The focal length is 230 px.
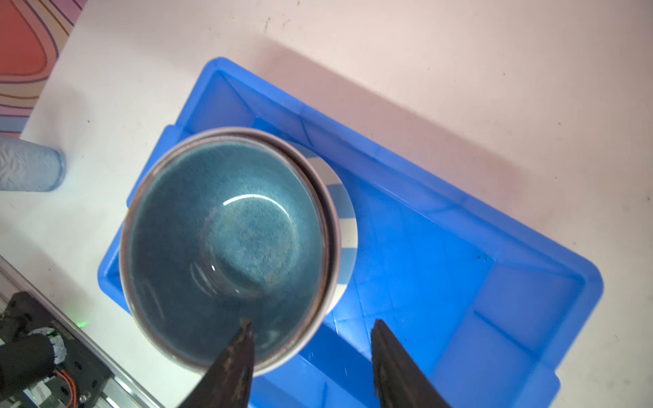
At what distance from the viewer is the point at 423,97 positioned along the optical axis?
0.918ft

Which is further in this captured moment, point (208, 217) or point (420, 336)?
point (420, 336)

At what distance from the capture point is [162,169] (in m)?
0.15

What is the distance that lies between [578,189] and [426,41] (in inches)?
9.10

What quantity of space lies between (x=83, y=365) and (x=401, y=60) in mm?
582

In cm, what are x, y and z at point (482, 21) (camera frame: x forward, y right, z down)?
(27.4, 20.3, -20.4)

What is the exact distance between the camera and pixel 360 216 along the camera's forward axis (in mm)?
278

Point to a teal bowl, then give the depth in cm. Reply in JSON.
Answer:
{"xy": [226, 230], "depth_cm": 20.5}

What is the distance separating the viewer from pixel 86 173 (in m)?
0.35

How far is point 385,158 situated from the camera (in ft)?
0.61

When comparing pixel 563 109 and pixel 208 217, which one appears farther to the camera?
pixel 563 109

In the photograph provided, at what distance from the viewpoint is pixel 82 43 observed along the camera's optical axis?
0.37 m

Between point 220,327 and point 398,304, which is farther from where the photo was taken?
point 398,304

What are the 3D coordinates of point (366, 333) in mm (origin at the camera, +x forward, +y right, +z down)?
(269, 63, 144)

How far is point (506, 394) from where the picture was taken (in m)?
0.17

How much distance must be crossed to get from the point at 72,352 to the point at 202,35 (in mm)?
471

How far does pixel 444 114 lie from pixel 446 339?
0.24m

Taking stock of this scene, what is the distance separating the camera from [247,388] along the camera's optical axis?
0.271 ft

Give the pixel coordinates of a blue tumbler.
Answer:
(28, 164)
